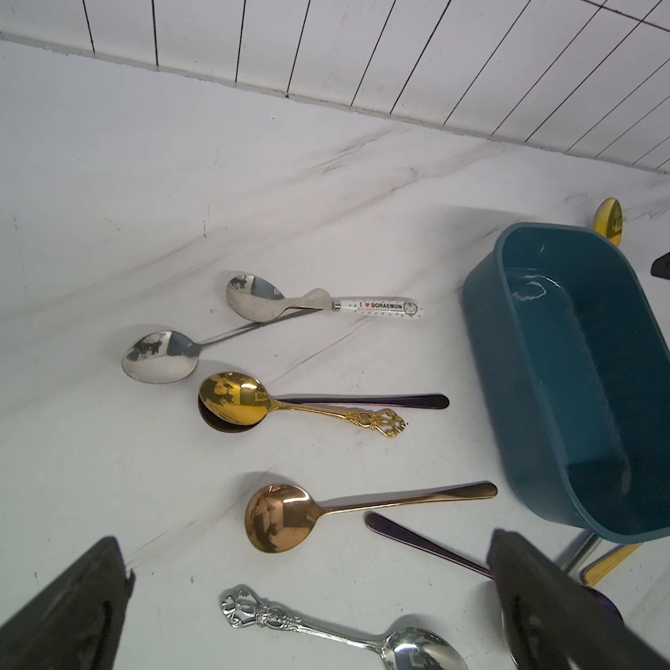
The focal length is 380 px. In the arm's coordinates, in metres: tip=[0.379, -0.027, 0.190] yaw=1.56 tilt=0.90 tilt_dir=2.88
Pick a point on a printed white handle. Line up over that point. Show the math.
Printed white handle: pixel (401, 308)
Going straight down, the gripper lands at: (222, 520)
Error right in the image ≈ 0.144 m
Error up in the image ≈ 0.159 m
Image right, in the arm's axes = (cos(yaw), sin(yaw)) = (cos(1.56), sin(1.56)) = (0.011, 1.000)
Image up, in the arm's axes = (-sin(yaw), cos(yaw)) = (-1.000, 0.011)
Move = error right * image right + error up * image up = 0.144 * (0.011, 1.000) + 0.159 * (-1.000, 0.011) = (-0.157, 0.146) m
Target = tip + move = (0.379, -0.027) + (-0.157, 0.146) = (0.222, 0.119) m
Length of the move = sqrt((-0.157)^2 + 0.146^2) = 0.214 m
Lined up already (within 0.02 m)? 0.214 >= 0.02, so no
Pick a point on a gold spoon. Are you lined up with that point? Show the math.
Gold spoon: pixel (282, 515)
Going straight down, the gripper lands at: (222, 520)
Error right in the image ≈ 0.038 m
Error up in the image ≈ 0.003 m
Image right, in the arm's axes = (cos(yaw), sin(yaw)) = (cos(1.56), sin(1.56)) = (0.011, 1.000)
Image up, in the arm's axes = (-sin(yaw), cos(yaw)) = (-1.000, 0.011)
Move = error right * image right + error up * image up = 0.038 * (0.011, 1.000) + 0.003 * (-1.000, 0.011) = (-0.003, 0.038) m
Target = tip + move = (0.379, -0.027) + (-0.003, 0.038) = (0.376, 0.011) m
Length of the move = sqrt((-0.003)^2 + 0.038^2) = 0.038 m
Lined up (within 0.02 m)? 0.038 >= 0.02, so no
